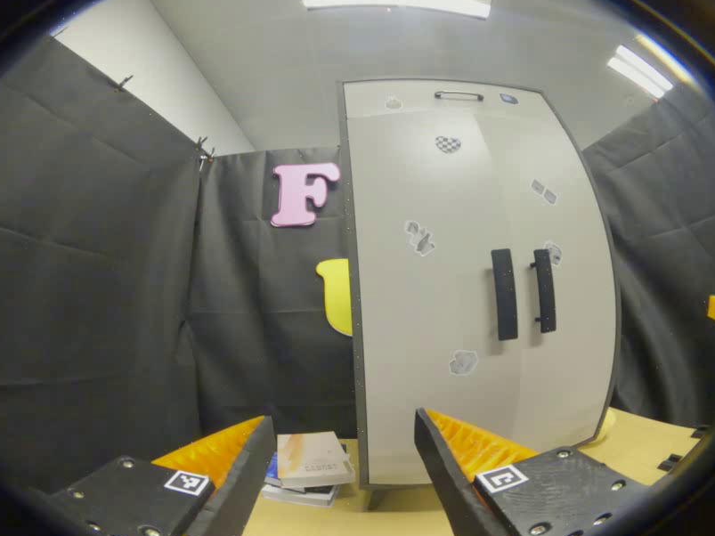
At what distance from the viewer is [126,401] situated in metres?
0.563

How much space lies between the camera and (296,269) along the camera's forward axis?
1.147 meters

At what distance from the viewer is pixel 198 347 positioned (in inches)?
38.86

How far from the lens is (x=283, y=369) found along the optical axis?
1033mm

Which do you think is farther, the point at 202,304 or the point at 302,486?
the point at 202,304

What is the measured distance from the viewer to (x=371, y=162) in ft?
1.749

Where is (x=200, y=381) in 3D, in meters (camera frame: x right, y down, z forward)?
(-0.633, 0.529, 0.953)

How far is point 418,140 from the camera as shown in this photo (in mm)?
532

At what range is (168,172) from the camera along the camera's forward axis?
3.128 ft

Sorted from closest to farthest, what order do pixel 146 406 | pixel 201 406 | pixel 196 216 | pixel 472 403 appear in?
pixel 472 403, pixel 146 406, pixel 201 406, pixel 196 216

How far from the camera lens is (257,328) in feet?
3.472

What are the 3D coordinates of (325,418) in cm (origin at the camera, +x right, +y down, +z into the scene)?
(-11.8, 69.0, 100.3)

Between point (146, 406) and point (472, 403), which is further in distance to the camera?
point (146, 406)

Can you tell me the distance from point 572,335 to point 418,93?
0.715 meters

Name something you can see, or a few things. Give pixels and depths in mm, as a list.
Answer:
- grey shoe cabinet (477, 288): 469 mm

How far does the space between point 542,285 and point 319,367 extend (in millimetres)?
879

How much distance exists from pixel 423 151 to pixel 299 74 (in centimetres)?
239.8

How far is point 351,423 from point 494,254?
37.79 inches
